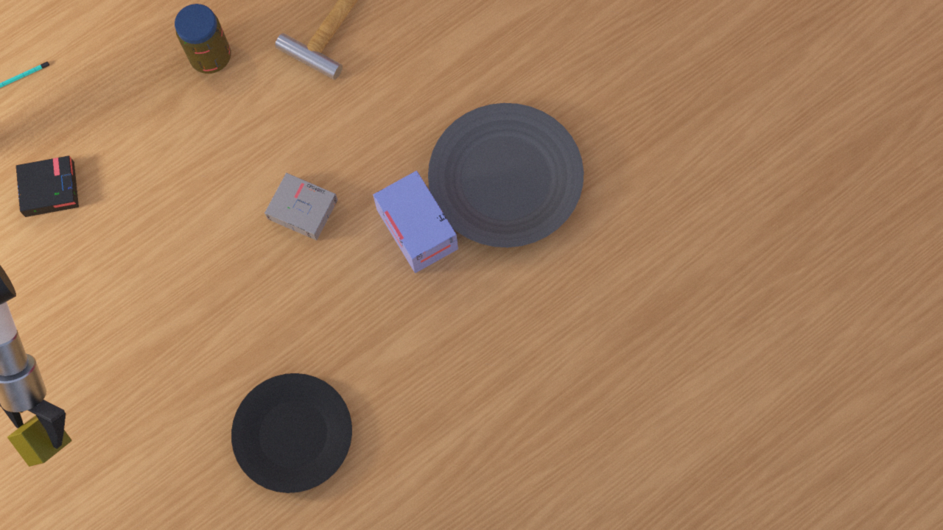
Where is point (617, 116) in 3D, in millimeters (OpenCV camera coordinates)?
(226, -231, 2146)

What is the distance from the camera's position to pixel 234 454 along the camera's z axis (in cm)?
197.9

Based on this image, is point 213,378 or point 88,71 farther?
point 88,71

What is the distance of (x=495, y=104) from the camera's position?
2134 millimetres

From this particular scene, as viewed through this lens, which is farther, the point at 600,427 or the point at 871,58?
the point at 871,58

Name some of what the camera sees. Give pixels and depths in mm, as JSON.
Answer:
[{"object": "box", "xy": [415, 221], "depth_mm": 2028}, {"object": "plate", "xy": [506, 174], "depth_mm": 2116}]

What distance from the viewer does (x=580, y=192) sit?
6.837 feet

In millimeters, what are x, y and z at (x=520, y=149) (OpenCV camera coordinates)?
(76, -179, 2129)

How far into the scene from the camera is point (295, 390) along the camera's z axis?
6.605 feet

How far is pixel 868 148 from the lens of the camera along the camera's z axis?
2.12 m

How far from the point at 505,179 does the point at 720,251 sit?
343 millimetres

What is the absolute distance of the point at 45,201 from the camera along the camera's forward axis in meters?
2.10

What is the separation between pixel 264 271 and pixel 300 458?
0.29 meters

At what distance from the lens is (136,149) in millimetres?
2152

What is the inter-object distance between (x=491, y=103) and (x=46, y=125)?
70.0 cm

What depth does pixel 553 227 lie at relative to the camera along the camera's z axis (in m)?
2.07

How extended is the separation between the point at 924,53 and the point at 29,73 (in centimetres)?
141.5
